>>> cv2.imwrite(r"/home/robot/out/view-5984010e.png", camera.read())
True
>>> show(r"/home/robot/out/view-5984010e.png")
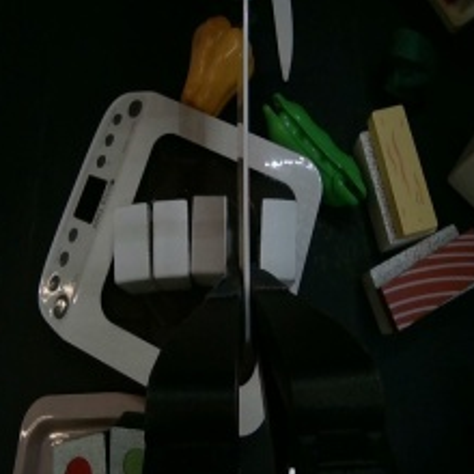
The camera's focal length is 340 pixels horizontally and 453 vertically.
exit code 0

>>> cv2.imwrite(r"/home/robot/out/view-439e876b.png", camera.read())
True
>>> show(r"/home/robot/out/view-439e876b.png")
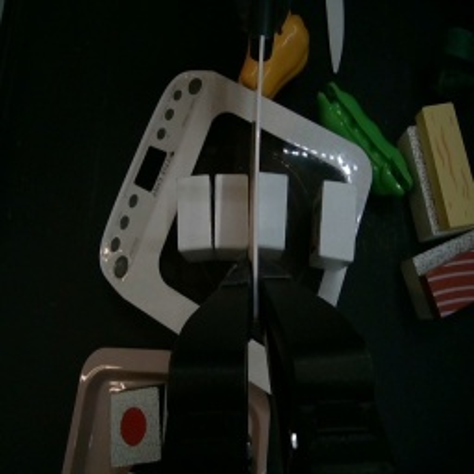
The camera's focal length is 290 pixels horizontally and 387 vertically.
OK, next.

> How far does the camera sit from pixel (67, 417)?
It's 23.4 centimeters away.
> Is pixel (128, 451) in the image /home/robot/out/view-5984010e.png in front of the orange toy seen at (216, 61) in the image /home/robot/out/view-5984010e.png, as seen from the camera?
yes
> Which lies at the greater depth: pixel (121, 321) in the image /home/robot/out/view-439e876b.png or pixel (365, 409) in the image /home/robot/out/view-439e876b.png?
I think pixel (121, 321) in the image /home/robot/out/view-439e876b.png.
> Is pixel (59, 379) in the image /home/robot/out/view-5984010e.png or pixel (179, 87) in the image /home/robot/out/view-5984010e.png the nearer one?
That would be pixel (59, 379) in the image /home/robot/out/view-5984010e.png.
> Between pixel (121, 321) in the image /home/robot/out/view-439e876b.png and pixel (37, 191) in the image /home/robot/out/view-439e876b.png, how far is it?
The distance is about 12.4 centimeters.
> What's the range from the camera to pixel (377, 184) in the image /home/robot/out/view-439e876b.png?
Somewhere near 23.5 centimeters.
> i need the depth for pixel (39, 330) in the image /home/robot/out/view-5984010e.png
Looks like 26.4 centimeters.
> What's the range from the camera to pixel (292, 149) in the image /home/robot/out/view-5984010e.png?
Approximately 26.4 centimeters.
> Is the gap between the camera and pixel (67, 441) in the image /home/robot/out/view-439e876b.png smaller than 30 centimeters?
yes
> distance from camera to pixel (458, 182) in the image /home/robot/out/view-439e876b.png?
It's about 22.3 centimeters away.
